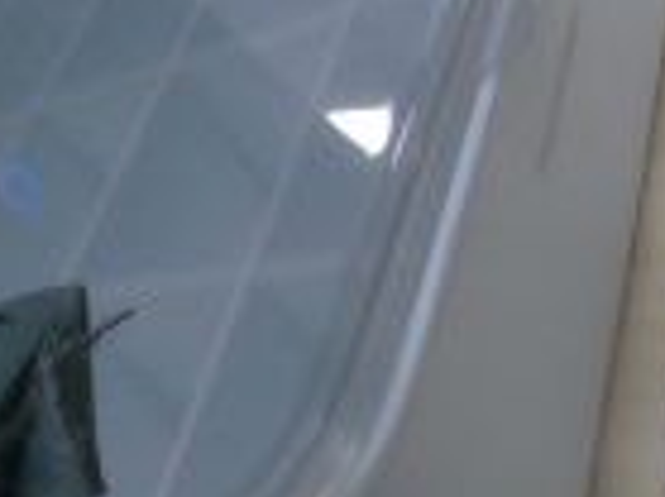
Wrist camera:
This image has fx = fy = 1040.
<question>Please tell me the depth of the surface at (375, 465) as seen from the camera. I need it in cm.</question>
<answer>14.2 centimeters</answer>
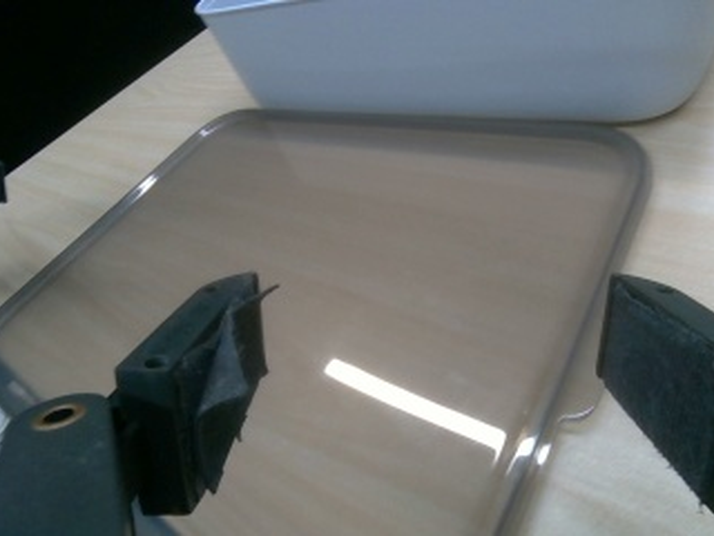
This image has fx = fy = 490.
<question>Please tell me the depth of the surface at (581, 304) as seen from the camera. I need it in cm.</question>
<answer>17.4 centimeters</answer>
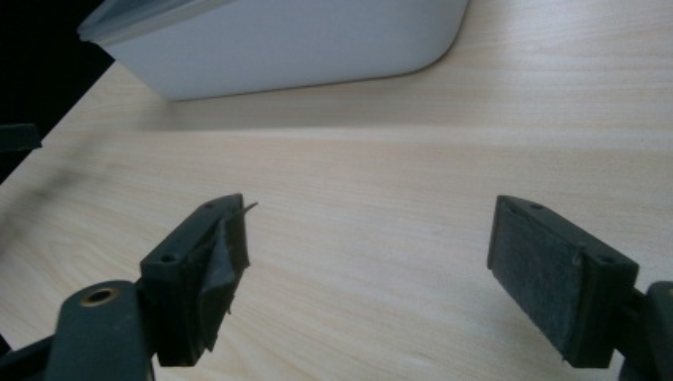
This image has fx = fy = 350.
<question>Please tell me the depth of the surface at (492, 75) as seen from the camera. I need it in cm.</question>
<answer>18.7 centimeters</answer>
